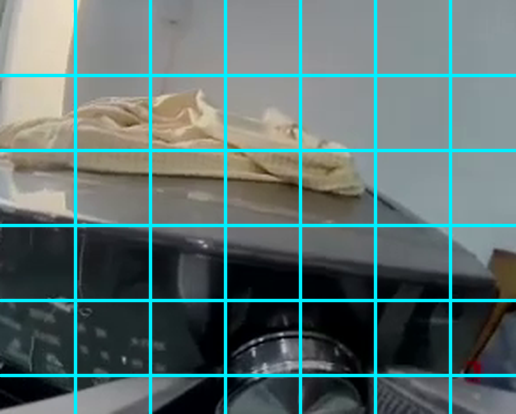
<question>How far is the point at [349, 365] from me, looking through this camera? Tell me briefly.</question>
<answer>Estimated at 9.5 cm.</answer>
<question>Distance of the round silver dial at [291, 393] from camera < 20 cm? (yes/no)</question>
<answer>Yes</answer>
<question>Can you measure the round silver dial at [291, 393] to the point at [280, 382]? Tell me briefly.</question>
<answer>I'd say 0.7 cm.</answer>
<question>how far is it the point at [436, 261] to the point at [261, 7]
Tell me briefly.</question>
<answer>Straight line: 89.6 cm.</answer>
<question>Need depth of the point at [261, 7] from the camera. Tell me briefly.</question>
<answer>The point at [261, 7] sits about 73.1 cm away.</answer>
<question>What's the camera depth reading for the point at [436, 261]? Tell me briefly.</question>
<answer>10.7 cm or so.</answer>
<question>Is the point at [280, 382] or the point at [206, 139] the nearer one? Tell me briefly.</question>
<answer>Closer: the point at [280, 382]</answer>
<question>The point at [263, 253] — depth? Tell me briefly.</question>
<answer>Somewhere near 9.8 cm.</answer>
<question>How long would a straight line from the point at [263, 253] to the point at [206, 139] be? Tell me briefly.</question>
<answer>It's about 20.5 cm.</answer>
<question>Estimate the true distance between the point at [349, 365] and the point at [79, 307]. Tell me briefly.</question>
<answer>Straight line: 11.6 cm.</answer>
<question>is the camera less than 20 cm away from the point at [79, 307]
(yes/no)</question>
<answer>Yes</answer>
